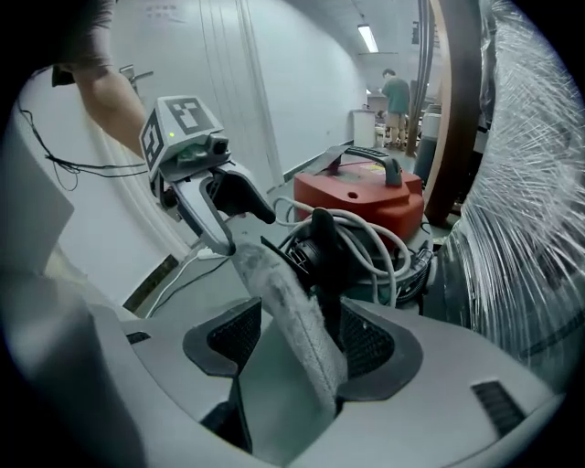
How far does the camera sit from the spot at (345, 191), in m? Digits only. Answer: 0.164
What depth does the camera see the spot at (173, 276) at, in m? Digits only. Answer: 0.634
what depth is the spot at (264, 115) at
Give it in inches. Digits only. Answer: 35.0
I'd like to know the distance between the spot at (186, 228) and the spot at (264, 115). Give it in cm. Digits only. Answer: 101.8
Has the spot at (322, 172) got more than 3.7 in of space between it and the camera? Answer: Yep.
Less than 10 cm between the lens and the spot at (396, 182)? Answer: Nope.
